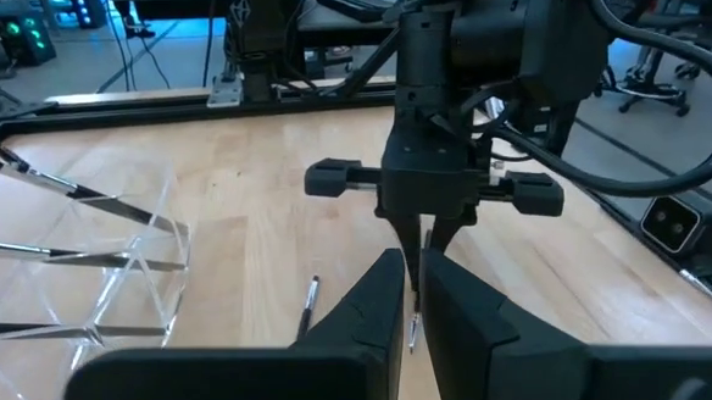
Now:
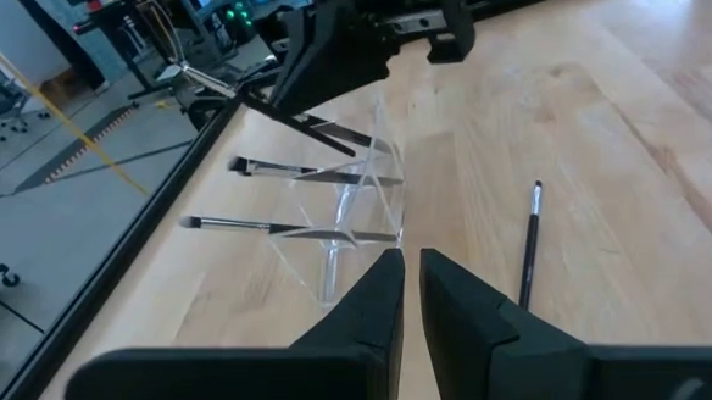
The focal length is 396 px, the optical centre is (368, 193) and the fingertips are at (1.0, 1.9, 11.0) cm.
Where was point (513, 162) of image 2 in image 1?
[298, 255]
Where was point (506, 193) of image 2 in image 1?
[286, 285]
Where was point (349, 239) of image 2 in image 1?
[93, 337]
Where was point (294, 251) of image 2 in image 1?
[14, 357]
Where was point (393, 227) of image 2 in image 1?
[161, 319]
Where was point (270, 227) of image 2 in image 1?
out of view
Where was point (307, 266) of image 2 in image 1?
[31, 374]
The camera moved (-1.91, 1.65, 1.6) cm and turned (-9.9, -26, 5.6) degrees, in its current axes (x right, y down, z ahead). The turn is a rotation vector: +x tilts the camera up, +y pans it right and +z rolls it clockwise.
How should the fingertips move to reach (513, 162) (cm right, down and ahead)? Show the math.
In image 1: (298, 255)
Lens distortion: small
With the camera's turn undone = (298, 255) rotated by (9.9, 26, -5.6) degrees = (484, 183)
Shift in x = 484 - 513 = -29 px
Pixels from centre = 484 - 368 = 116 px
Depth = (focal length * move right - pixels from centre * move ahead) / shift = (396 * (-1.91) - 116 * 1.6) / (-29) = (-756.36 - 185.6) / (-29) = -941.96 / (-29) = 32.5 cm
Right of the camera = (x - centre x) * depth / focal length = (513 - 368) * 32.5 / 396 = 11.9 cm
Down from the camera = (y - centre y) * depth / focal length = (162 - 193) * 32.5 / 396 = -2.5 cm
From the fingertips = (right, down, depth) - fingertips = (11.9, -2.5, 32.5) - (1.0, 1.9, 11.0) = (10.9, -4.4, 21.5) cm
Between the fingers? no
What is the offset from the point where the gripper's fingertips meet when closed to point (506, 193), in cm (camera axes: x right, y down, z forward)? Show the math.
In image 1: (286, 285)
Lens distortion: small
With the camera's turn undone = (286, 285) rotated by (9.9, 26, -5.6) degrees = (475, 213)
Shift in x = 475 - 506 = -31 px
Pixels from centre = 475 - 368 = 107 px
Depth = (focal length * move right - pixels from centre * move ahead) / shift = (396 * (-1.91) - 107 * 1.6) / (-31) = (-756.36 - 171.2) / (-31) = -927.56 / (-31) = 29.9 cm
Right of the camera = (x - centre x) * depth / focal length = (506 - 368) * 29.9 / 396 = 10.4 cm
Down from the camera = (y - centre y) * depth / focal length = (193 - 193) * 29.9 / 396 = 0.0 cm
From the fingertips = (right, down, depth) - fingertips = (10.4, 0.0, 29.9) - (1.0, 1.9, 11.0) = (9.4, -1.9, 18.9) cm
Between the fingers? no
